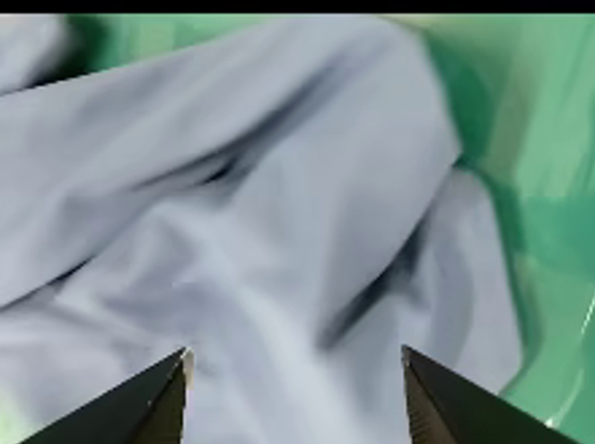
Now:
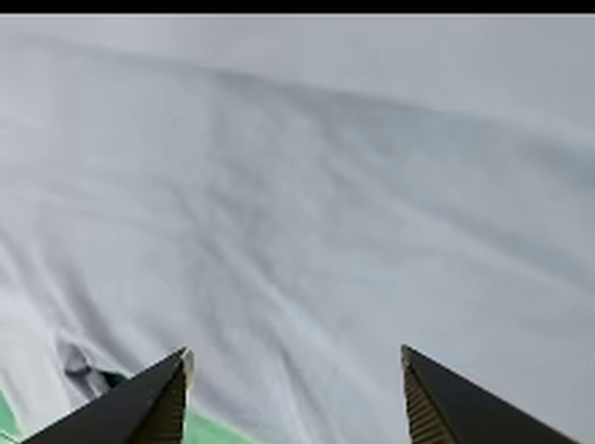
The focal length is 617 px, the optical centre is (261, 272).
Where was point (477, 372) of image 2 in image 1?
hidden
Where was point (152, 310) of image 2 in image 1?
[101, 324]
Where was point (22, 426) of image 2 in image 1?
out of view
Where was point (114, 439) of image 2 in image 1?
on the gripper
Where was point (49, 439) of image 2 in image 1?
on the gripper
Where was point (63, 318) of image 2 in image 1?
out of view
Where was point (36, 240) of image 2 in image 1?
out of view
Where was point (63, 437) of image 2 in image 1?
on the gripper
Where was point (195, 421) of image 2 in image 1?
out of view
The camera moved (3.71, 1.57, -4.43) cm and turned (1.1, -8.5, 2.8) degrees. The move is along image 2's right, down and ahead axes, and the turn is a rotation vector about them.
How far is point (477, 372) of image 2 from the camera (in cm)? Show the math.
In image 1: hidden, so can't triangulate
Estimated depth: about 31.0 cm
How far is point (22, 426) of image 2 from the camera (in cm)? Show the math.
In image 1: out of view, so can't triangulate
Estimated depth: about 56.1 cm
